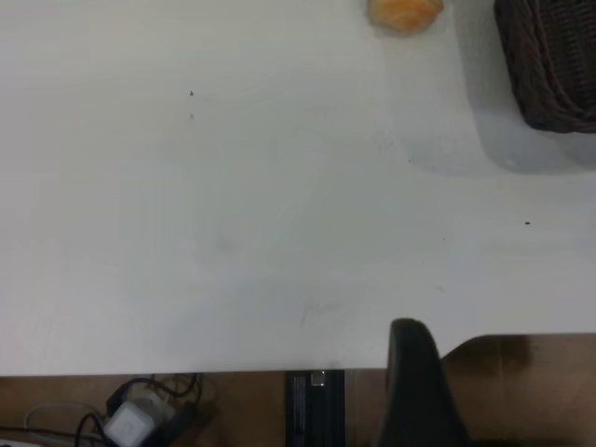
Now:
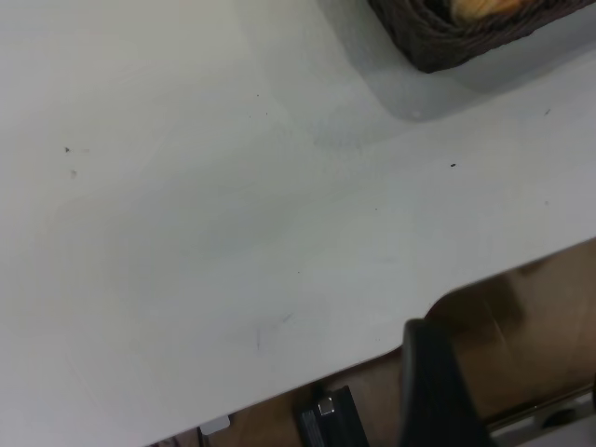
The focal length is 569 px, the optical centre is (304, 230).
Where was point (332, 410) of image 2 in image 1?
[322, 384]
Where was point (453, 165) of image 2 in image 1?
[527, 223]
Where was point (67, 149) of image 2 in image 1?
[191, 94]
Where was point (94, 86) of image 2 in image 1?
[232, 43]
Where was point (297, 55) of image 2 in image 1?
[420, 73]
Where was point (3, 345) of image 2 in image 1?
[89, 245]
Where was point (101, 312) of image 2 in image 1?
[178, 245]
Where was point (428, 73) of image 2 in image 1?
[534, 128]
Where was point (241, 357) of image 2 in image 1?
[284, 325]
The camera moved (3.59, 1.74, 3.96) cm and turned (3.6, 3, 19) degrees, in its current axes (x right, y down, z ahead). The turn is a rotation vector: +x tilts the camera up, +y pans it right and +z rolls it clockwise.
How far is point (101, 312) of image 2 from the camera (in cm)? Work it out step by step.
Match in image 1: (178, 245)
Lens distortion: small
Without the rotation = (178, 245) rotated by (-3.6, -3, -19) degrees = (164, 327)
Shift in x = 164 - 101 = 63 px
Pixels from centre = 164 - 304 = -140 px
Depth = (focal length * move right - pixels from centre * move ahead) / shift = (569 * 3.59 - (-140) * 3.96) / 63 = (2042.71 - (-554.4)) / 63 = 2597.11 / 63 = 41.2 cm
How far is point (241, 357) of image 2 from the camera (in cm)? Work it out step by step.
Match in image 1: (284, 325)
Lens distortion: small
Without the rotation = (284, 325) rotated by (-3.6, -3, -19) degrees = (293, 368)
Shift in x = 293 - 241 = 52 px
Pixels from centre = 293 - 304 = -11 px
Depth = (focal length * move right - pixels from centre * move ahead) / shift = (569 * 3.59 - (-11) * 3.96) / 52 = (2042.71 - (-43.56)) / 52 = 2086.27 / 52 = 40.1 cm
